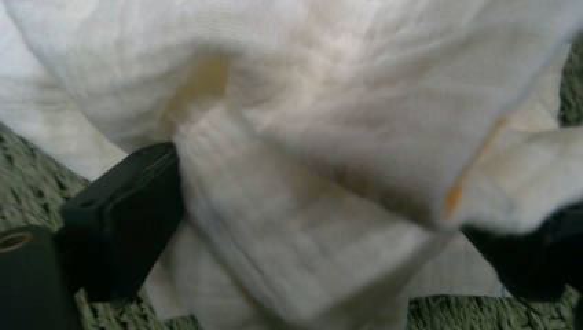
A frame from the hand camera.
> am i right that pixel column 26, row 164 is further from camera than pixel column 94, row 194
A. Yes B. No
A. Yes
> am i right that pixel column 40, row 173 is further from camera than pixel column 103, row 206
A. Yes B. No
A. Yes
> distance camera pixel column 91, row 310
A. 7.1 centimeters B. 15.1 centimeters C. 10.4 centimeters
C. 10.4 centimeters
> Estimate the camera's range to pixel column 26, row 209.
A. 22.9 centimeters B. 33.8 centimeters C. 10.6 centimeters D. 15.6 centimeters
C. 10.6 centimeters
